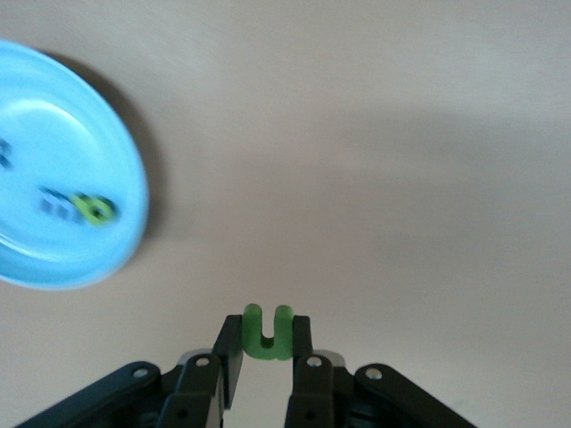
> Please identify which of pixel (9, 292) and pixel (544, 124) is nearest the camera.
pixel (544, 124)
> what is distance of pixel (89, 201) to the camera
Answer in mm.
approximately 294 millimetres
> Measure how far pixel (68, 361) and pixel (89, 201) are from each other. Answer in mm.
approximately 202 millimetres
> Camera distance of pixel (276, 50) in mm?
approximately 259 millimetres
